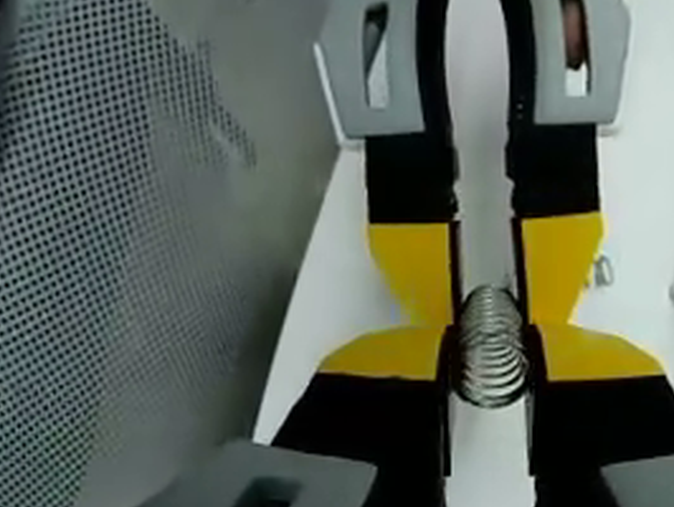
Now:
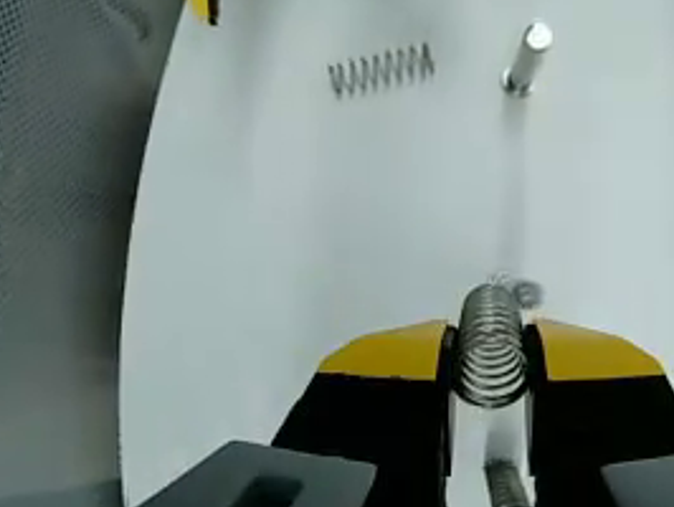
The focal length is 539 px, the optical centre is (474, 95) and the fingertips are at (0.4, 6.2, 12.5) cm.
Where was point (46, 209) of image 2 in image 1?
[156, 352]
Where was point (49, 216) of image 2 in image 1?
[158, 359]
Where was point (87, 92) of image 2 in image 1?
[208, 237]
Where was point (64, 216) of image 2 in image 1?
[174, 360]
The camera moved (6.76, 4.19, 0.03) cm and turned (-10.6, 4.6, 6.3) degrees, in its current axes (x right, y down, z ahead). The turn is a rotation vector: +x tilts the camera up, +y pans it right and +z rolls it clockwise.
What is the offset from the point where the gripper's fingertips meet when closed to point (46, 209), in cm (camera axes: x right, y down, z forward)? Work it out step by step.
In image 1: (156, 352)
Lens distortion: too large to triangulate
Depth by eye ≈ 20.8 cm
Right of the camera ≈ -22.1 cm
Down from the camera ≈ 5.9 cm
Offset = (right, down, depth) - fingertips = (-22.1, 5.9, 20.8) - (0.4, 6.2, 12.5) = (-22.5, -0.3, 8.3) cm
Between the fingers? no
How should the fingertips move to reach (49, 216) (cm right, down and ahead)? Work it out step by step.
In image 1: (158, 359)
Lens distortion: too large to triangulate
Depth by eye ≈ 20.9 cm
Right of the camera ≈ -22.0 cm
Down from the camera ≈ 6.3 cm
Offset = (right, down, depth) - fingertips = (-22.0, 6.3, 20.9) - (0.4, 6.2, 12.5) = (-22.4, 0.1, 8.4) cm
Between the fingers? no
